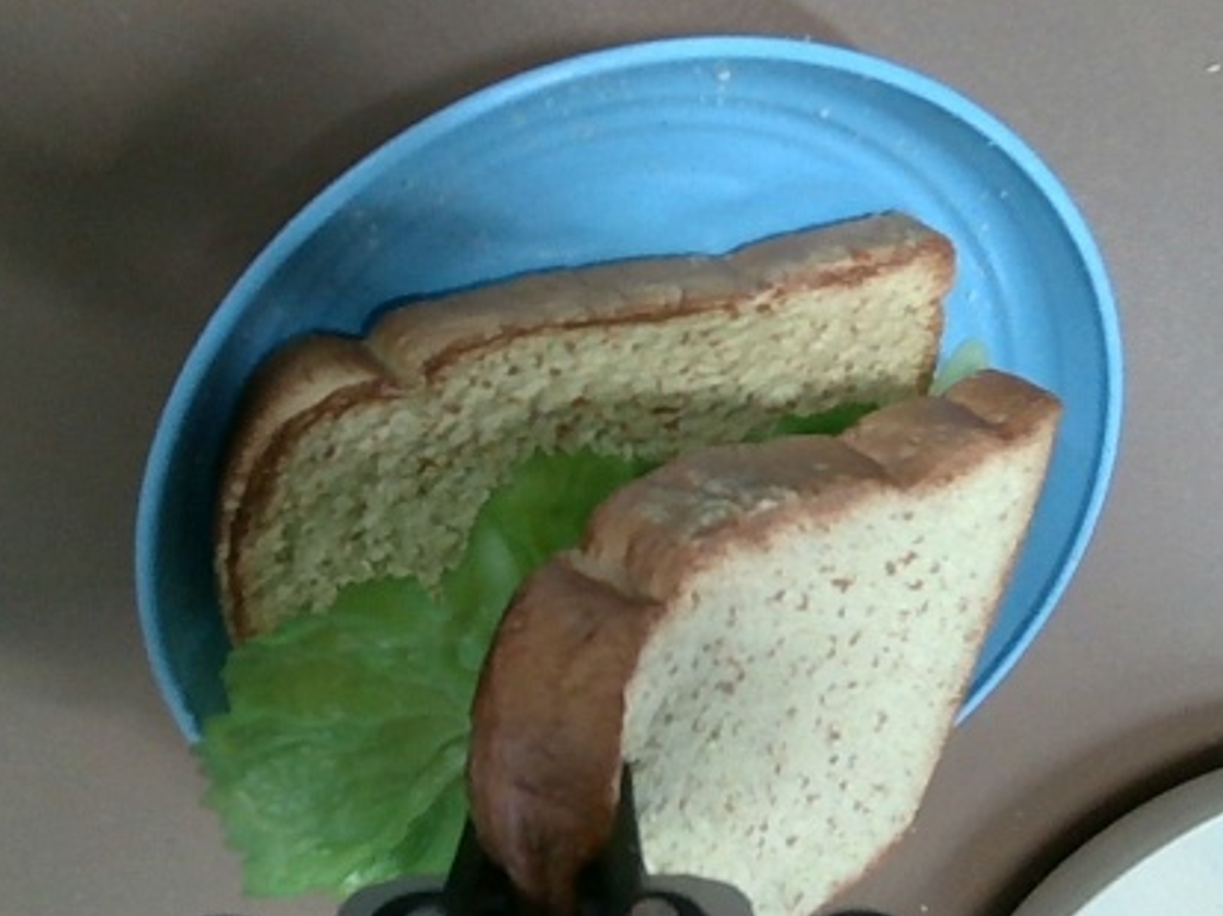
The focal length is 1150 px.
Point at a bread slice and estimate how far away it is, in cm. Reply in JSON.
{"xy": [373, 441], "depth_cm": 19.5}
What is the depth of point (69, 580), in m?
0.22
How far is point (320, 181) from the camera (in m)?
0.20
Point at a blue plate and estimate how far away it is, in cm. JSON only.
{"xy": [669, 146], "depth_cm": 20.4}
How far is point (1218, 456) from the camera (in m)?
0.30
